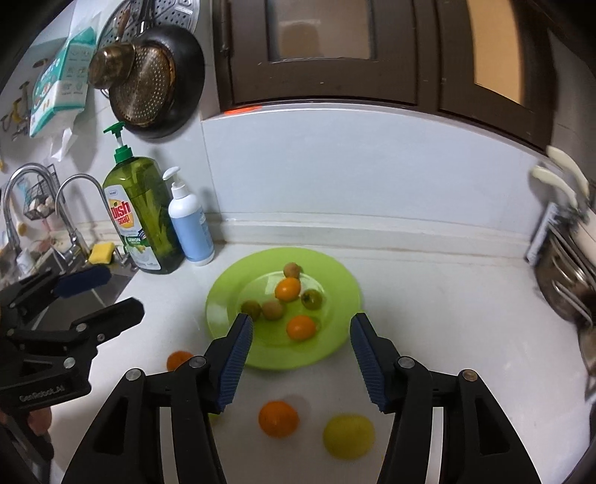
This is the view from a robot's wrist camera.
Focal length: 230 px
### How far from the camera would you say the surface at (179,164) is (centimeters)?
36.9 cm

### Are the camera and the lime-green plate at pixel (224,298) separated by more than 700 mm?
Nope

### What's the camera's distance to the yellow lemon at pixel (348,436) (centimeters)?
15.2 cm

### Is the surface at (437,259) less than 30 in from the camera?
Yep

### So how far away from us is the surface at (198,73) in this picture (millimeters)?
243 mm

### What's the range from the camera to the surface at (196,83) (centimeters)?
25.4 cm

